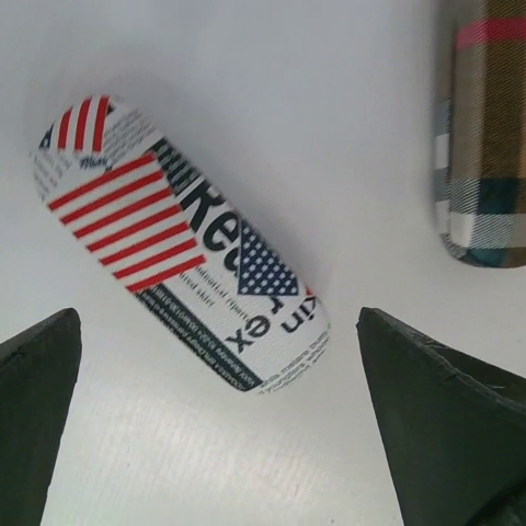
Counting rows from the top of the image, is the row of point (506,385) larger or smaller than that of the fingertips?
Larger.
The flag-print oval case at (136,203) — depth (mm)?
197 mm.
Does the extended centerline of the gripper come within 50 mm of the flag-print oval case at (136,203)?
Yep.
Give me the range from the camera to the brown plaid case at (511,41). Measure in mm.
205 mm.
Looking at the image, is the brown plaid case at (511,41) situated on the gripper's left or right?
Right.
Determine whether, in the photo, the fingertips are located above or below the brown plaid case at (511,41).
Below.
